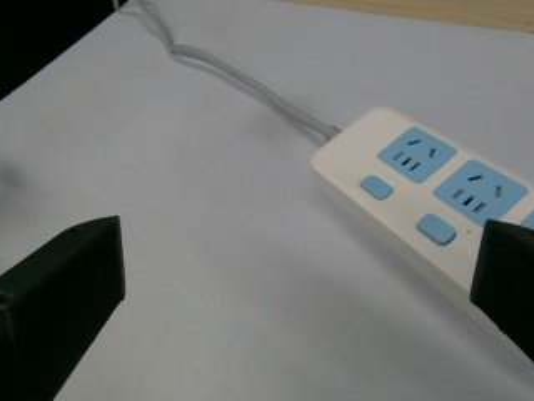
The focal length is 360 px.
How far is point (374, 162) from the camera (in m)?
0.22
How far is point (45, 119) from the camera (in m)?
0.44
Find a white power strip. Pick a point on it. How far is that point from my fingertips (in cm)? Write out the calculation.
Where the fingertips would meet: at (288, 221), depth ~ 11.2 cm
White power strip: at (423, 191), depth ~ 20.4 cm
Forward = object depth - fingertip depth = 20.4 - 11.2 = 9.2 cm
Right of the fingertips ~ 8.3 cm
Down from the fingertips ~ -1.2 cm
Distance = sqrt(forward**2 + right**2 + down**2) = sqrt(9.2**2 + 8.3**2 + (-1.2)**2) = 12.4 cm
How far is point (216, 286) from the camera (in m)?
0.24
